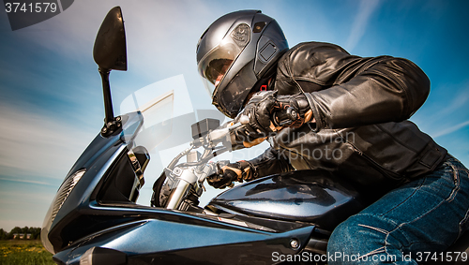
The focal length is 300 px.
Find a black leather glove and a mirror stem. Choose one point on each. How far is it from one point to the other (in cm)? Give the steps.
Black leather glove: at (275, 112), depth ≈ 82.5 cm
Mirror stem: at (108, 106), depth ≈ 87.6 cm
Gap across the image ≈ 48.8 cm
Depth gap = 87.6 - 82.5 = 5.1 cm
Straight-line distance = sqrt(gap across the image^2 + depth gap^2) = sqrt(48.8^2 + 5.1^2) = 49.1 cm
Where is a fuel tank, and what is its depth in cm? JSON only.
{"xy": [293, 198], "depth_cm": 86.3}
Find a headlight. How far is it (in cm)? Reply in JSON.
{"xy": [57, 206], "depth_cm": 77.9}
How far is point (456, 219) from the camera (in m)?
0.851
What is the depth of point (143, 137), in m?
0.897
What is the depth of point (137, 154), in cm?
89.6
